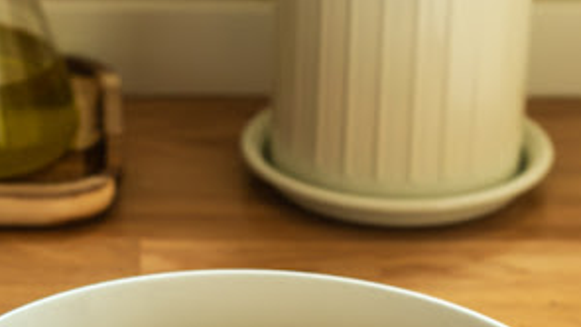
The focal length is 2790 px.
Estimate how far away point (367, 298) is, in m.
1.020
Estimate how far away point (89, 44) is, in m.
1.349
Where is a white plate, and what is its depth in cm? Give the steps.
Position in the image: (398, 207)
Endpoints: (253, 172), (536, 184)
Size in pixels = √((536 - 253)² + (184 - 172)²) = 283 px
Physical size ≈ 12.4 cm
Depth = focal length × physical size / size in pixels = 2790 × 12.4 / 283 = 122.2 cm
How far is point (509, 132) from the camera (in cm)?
122.2
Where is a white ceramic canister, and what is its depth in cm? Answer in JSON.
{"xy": [404, 34], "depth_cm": 118.4}
